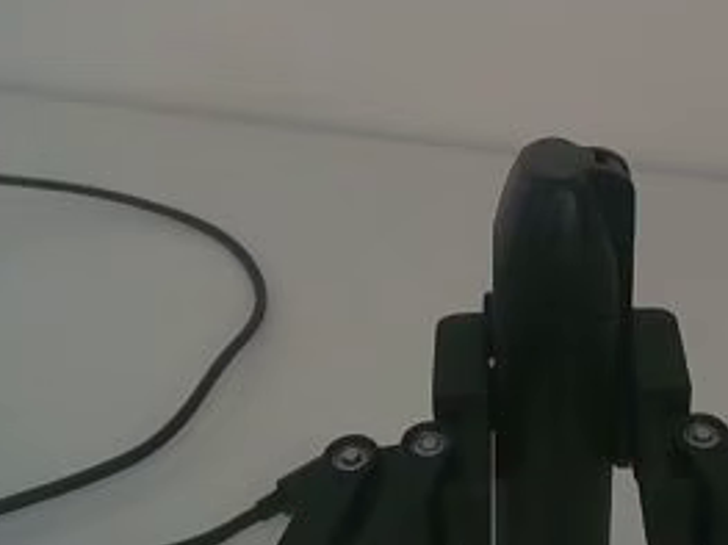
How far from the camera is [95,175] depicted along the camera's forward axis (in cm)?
54.0

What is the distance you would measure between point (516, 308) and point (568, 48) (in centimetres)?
40.7

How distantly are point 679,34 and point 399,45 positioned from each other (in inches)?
5.82

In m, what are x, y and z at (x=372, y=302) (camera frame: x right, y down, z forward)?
(0.004, 0.011, 0.430)

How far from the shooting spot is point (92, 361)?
41.3cm

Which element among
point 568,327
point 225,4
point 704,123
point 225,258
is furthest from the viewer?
point 225,4

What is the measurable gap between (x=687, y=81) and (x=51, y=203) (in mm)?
308

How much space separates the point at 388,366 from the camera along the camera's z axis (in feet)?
1.29

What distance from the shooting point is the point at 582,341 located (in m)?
0.15

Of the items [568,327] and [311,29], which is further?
[311,29]

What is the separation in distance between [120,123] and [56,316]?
0.18 metres

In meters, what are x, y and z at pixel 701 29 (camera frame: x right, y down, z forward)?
(0.163, -0.118, 0.503)

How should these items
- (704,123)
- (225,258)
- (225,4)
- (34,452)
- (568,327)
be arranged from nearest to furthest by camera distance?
1. (568,327)
2. (34,452)
3. (225,258)
4. (704,123)
5. (225,4)

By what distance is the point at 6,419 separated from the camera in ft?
1.27

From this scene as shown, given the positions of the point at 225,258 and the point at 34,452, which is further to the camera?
the point at 225,258

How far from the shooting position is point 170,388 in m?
0.40

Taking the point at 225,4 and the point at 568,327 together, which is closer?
the point at 568,327

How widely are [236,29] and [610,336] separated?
48.3 cm

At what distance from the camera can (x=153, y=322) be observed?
0.43 m

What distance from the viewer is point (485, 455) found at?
0.515 ft

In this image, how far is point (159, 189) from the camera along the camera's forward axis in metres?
0.52

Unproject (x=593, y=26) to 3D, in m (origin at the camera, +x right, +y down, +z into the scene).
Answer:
(0.114, -0.122, 0.523)

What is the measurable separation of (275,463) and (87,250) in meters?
0.17
